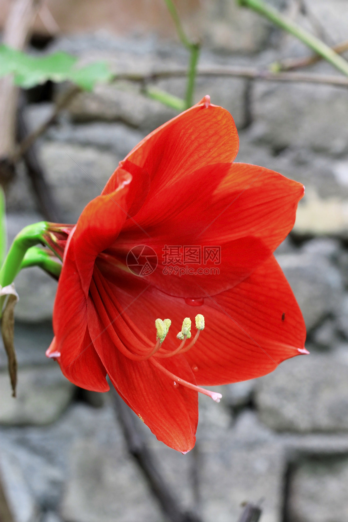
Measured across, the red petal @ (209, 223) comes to 5.3cm.
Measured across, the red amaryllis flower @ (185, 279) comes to 14.0cm.
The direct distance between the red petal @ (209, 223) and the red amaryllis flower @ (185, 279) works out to 3.0cm.
